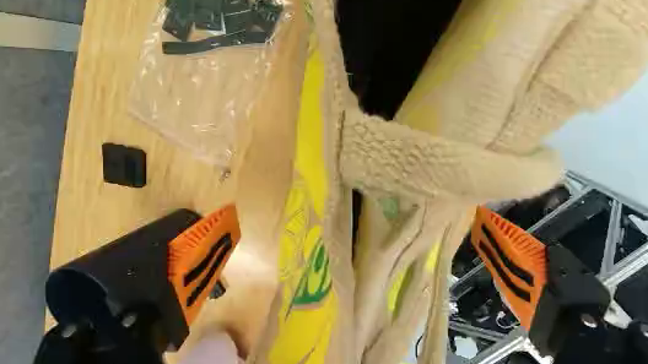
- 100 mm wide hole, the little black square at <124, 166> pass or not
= Yes.
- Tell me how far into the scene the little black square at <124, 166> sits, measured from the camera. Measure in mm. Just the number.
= 424
